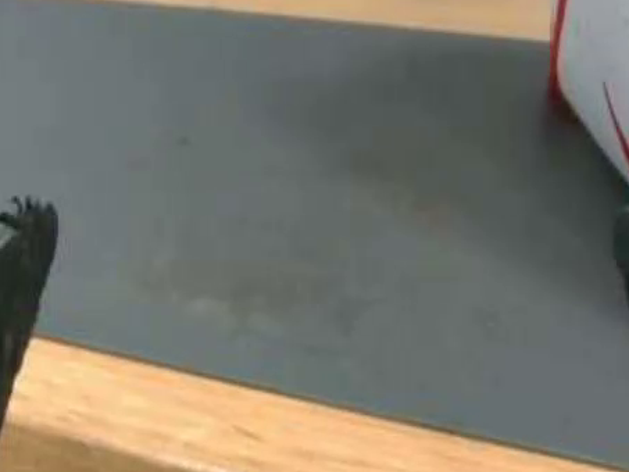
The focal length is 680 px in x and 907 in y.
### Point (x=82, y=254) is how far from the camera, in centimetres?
28.8 centimetres

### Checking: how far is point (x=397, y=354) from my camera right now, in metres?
0.248 metres

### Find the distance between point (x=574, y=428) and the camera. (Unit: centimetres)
22.4 centimetres

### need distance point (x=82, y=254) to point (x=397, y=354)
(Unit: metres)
0.139 metres

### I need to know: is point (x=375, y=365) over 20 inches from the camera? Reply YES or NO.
NO

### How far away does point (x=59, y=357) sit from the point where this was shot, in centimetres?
23.9 centimetres

